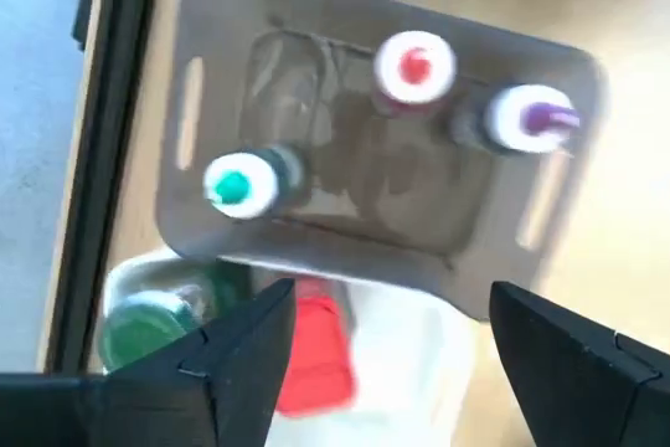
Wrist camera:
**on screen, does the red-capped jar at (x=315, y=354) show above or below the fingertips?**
In the photo, the red-capped jar at (x=315, y=354) is below the fingertips.

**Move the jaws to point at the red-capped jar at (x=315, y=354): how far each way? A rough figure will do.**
It needs 3 centimetres left and 8 centimetres down.

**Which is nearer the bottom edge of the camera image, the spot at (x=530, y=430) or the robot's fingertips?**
The spot at (x=530, y=430) is nearer the bottom of the camera image than the robot's fingertips.

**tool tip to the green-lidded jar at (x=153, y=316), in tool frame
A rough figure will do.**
10 centimetres left, 4 centimetres down and 6 centimetres forward, gripper frame.

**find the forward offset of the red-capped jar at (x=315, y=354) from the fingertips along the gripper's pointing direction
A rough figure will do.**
8 centimetres ahead.

